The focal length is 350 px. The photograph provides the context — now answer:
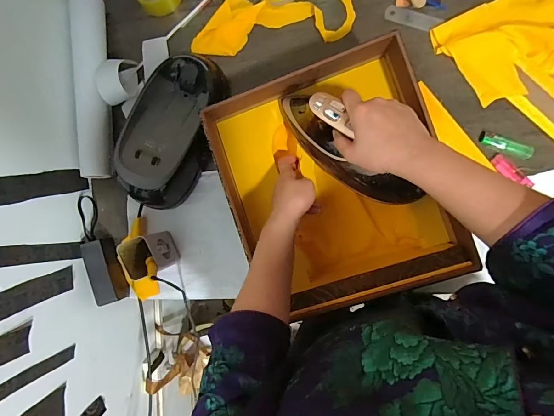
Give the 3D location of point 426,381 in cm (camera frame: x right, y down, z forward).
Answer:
(10.6, 12.5, 25.5)

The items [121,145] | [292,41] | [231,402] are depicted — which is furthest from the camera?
[292,41]

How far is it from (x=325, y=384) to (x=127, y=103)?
63.3 centimetres

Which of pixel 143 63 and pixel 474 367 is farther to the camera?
pixel 143 63

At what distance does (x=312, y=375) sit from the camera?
30.9 centimetres

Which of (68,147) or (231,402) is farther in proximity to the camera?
(68,147)

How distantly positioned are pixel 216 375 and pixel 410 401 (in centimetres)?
19.3

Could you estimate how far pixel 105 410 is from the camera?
0.74 meters

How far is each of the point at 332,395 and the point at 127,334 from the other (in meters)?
0.77

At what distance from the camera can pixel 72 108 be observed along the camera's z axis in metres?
0.65

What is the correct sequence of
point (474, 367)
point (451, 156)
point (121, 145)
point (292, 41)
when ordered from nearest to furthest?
point (474, 367) → point (451, 156) → point (121, 145) → point (292, 41)

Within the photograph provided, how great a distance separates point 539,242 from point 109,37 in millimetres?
775

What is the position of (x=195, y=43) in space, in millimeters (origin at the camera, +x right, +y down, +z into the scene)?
(-163, -323, 680)

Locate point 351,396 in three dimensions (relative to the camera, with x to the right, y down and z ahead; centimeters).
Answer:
(5.5, 14.3, 26.5)

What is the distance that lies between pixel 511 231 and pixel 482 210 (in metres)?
0.03

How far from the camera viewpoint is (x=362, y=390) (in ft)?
0.89

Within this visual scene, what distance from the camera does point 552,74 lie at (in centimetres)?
62.5

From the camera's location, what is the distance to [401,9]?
0.66 meters

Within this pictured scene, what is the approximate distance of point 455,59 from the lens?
64.5 centimetres

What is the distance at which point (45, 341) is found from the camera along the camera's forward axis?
58.7 centimetres

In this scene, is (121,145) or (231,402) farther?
(121,145)

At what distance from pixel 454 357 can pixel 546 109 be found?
1.829ft

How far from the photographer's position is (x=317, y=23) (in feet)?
2.20
